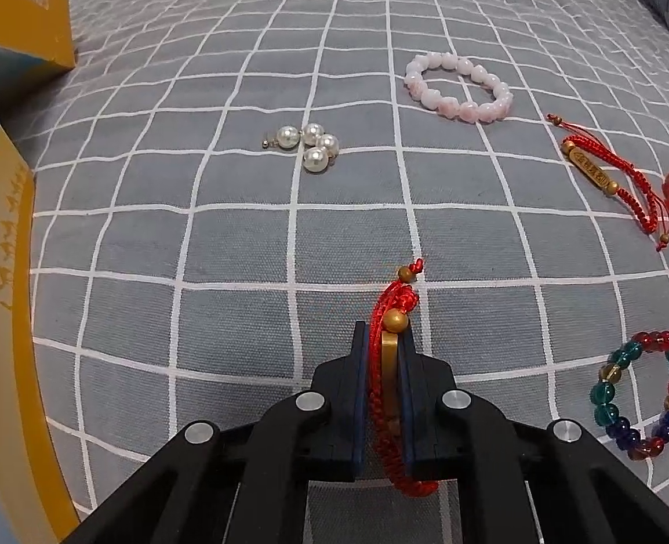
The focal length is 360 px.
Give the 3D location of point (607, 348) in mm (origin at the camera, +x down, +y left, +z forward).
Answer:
(36, -118, 120)

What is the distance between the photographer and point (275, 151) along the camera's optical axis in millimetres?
170

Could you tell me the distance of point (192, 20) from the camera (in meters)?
0.26

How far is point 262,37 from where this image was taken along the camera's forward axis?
0.23 m

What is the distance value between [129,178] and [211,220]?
6.3 centimetres

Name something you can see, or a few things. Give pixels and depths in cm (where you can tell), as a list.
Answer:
- checked bedspread [326, 14]: 24.9 cm
- red braided cord bracelet [392, 321]

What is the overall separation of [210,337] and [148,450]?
0.175 ft

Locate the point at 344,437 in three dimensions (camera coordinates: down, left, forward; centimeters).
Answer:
(3.5, -0.1, 7.0)

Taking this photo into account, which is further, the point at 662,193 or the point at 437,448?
the point at 662,193

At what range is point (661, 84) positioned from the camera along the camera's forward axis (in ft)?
0.76

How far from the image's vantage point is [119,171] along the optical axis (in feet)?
0.55

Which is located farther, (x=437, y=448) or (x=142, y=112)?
(x=142, y=112)

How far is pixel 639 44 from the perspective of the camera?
0.28 m

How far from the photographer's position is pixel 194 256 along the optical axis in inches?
5.66

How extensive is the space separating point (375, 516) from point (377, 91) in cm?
21.1

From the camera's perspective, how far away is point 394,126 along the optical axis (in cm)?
17.4

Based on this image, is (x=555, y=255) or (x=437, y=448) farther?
(x=555, y=255)

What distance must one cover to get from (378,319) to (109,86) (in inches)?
10.50
